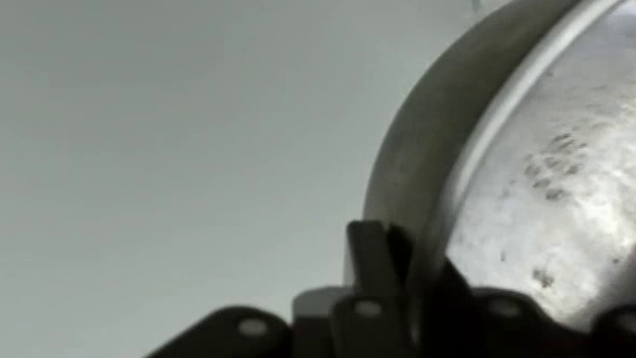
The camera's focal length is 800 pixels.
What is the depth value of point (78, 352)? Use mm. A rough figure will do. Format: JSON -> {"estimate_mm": 304}
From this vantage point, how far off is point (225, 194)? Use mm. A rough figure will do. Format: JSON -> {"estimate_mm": 318}
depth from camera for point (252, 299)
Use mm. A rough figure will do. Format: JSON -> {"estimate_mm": 322}
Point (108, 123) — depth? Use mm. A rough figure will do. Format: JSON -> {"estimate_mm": 305}
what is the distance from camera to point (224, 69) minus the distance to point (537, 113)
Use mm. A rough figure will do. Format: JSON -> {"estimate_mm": 115}
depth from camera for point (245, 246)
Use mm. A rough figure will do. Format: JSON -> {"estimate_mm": 321}
